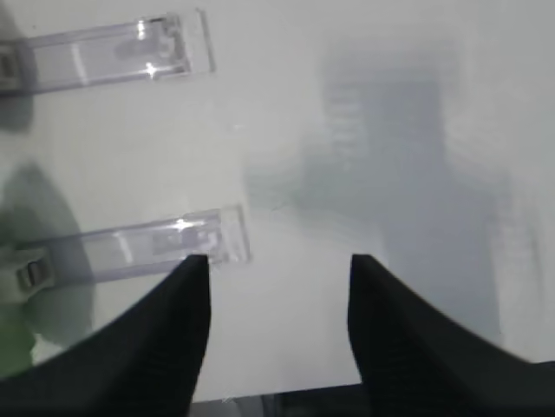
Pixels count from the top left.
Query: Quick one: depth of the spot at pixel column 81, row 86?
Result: I'd say 26.5 cm.
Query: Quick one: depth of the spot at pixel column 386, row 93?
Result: I'd say 26.7 cm.
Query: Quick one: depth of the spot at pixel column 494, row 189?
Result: I'd say 27.5 cm.
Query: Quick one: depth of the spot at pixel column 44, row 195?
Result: I'd say 27.6 cm.
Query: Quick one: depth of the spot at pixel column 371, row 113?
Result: I'd say 26.9 cm.
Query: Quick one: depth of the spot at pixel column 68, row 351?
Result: I'd say 7.2 cm.
